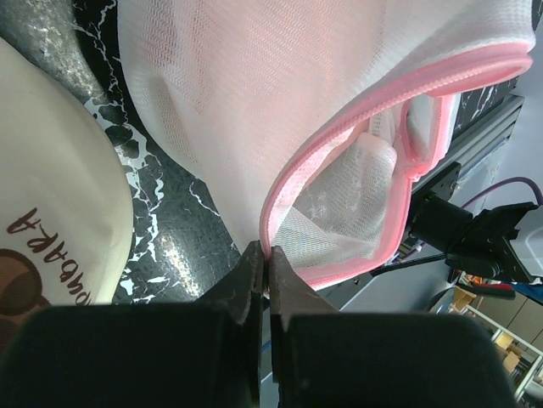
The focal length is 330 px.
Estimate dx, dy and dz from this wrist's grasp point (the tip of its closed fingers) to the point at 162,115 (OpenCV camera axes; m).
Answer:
(-0.053, -0.065, 0.015)

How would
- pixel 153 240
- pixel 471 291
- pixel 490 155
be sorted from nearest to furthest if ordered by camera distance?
pixel 153 240 < pixel 490 155 < pixel 471 291

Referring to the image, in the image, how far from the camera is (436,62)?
0.10 meters

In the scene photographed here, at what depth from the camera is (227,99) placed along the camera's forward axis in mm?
155

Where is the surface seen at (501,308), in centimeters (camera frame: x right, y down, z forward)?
(277.5, 122.6, 397.7)

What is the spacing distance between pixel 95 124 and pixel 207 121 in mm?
49

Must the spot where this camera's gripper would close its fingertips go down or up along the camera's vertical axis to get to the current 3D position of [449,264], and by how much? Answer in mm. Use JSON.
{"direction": "down", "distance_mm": 55}

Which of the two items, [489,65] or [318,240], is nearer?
[489,65]

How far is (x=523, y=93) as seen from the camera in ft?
1.84

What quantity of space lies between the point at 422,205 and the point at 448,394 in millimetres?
454

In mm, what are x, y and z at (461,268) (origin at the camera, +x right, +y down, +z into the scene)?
(234, 75, 406)

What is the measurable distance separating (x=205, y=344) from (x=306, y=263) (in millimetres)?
139

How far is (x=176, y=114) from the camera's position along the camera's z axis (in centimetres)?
16.3

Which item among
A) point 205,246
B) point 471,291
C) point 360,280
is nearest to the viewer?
point 205,246

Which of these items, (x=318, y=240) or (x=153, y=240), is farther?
(x=153, y=240)

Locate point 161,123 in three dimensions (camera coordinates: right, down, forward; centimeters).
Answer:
(-5.6, -4.2, 16.7)

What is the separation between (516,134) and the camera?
0.61 metres

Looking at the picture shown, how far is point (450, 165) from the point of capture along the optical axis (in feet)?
1.57

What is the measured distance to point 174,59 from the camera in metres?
0.15

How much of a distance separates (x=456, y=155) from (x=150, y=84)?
1.516ft

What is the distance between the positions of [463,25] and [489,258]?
34.0 cm

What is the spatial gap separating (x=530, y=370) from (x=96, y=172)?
180.51 inches

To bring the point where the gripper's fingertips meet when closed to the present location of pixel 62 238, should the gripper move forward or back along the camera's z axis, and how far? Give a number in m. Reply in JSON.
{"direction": "back", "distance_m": 0.036}

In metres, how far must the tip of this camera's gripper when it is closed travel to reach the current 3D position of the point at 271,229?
0.02

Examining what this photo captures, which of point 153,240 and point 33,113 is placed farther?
point 153,240

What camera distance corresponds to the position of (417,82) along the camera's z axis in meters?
0.10

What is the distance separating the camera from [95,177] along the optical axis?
131 millimetres
